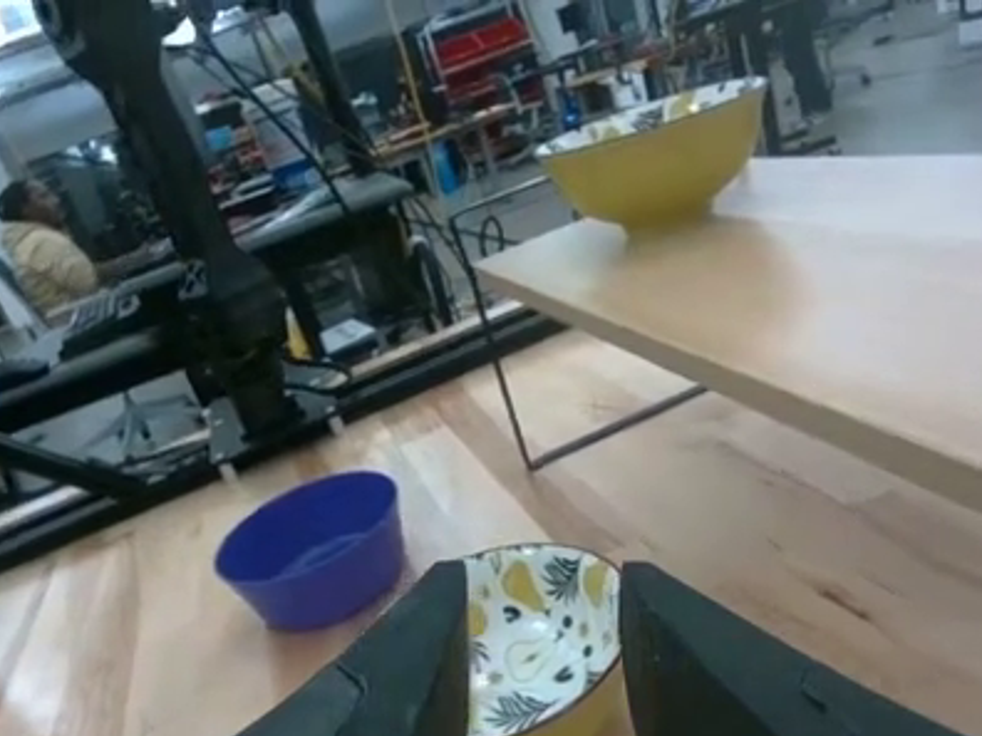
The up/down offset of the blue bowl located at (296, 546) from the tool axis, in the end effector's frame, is 8 inches down.
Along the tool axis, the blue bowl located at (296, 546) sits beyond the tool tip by 15 inches.
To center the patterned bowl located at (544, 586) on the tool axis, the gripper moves 1 inch to the right and 5 inches down.
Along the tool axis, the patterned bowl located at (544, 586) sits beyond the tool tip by 9 inches.
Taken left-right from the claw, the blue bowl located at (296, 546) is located 5 inches to the left.
